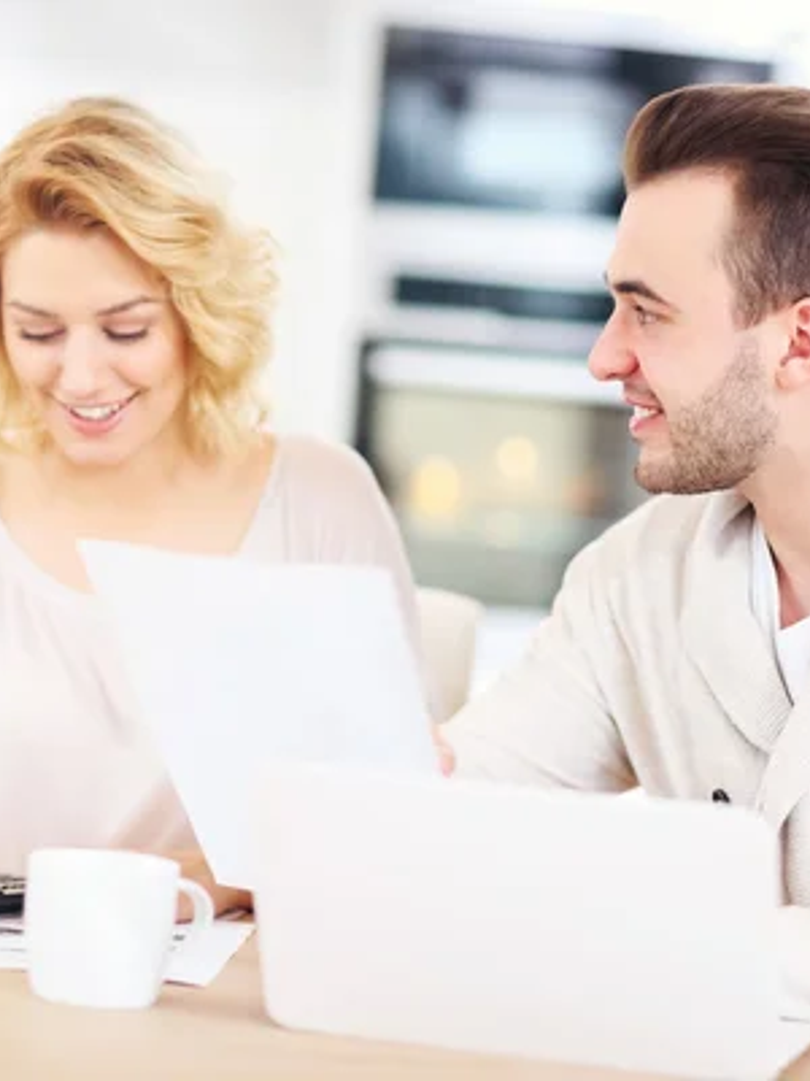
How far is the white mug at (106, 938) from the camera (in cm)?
208.2
